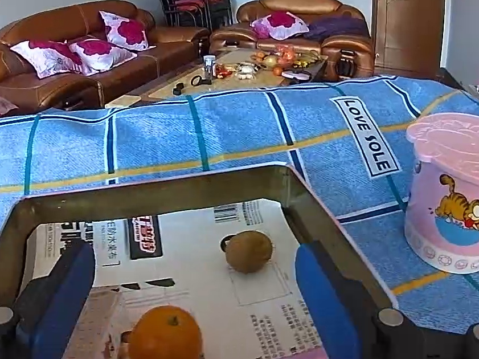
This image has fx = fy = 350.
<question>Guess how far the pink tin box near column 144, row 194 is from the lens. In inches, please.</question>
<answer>9.7 inches</answer>
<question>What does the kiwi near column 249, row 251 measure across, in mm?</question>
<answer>31 millimetres</answer>
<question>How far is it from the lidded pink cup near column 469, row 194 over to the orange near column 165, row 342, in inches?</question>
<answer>7.3 inches</answer>
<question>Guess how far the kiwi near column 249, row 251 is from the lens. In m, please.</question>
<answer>0.206 metres</answer>
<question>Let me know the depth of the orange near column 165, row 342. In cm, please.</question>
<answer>13.8 centimetres</answer>
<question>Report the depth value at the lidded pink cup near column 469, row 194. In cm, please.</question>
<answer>15.8 centimetres</answer>
